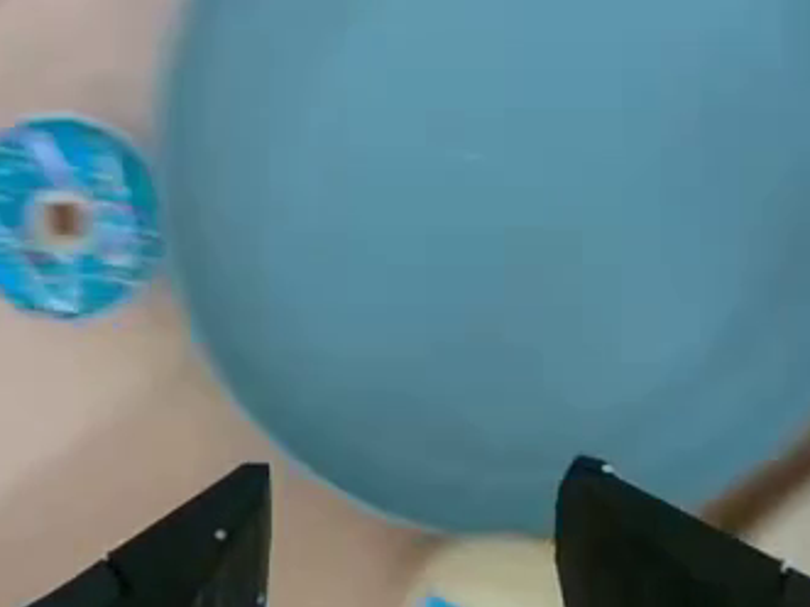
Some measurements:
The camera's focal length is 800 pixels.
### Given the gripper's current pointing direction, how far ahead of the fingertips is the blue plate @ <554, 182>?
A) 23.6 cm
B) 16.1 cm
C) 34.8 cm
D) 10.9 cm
D) 10.9 cm

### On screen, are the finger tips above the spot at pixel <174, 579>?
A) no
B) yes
B) yes

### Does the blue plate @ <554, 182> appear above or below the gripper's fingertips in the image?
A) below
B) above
B) above

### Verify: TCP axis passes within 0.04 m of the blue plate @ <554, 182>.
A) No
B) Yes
A) No

